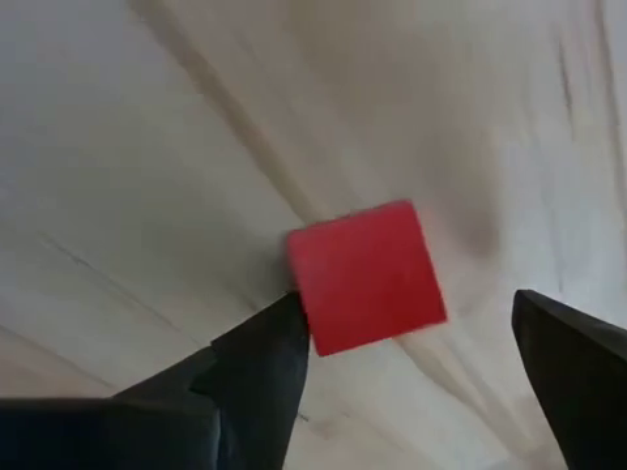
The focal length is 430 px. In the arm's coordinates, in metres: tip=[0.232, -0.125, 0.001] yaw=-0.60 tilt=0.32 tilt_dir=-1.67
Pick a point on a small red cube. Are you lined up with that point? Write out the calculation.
Small red cube: pixel (367, 276)
Where the gripper would land: (419, 309)
Gap right in the image ≈ -0.014 m
Gap up in the image ≈ 0.013 m
Image right, in the arm's axes = (cos(yaw), sin(yaw)) = (cos(-0.60), sin(-0.60)) = (0.825, -0.565)
Image up, in the arm's axes = (-sin(yaw), cos(yaw)) = (0.565, 0.825)
Move = gap right × image right + gap up × image up = -0.014 × (0.825, -0.565) + 0.013 × (0.565, 0.825) = (-0.004, 0.019) m
Target = tip + move = (0.232, -0.125) + (-0.004, 0.019) = (0.228, -0.106) m
Distance to move = √((-0.004)² + 0.019²) = 0.019 m
Lined up (within 0.02 m)? 0.019 < 0.02, so yes
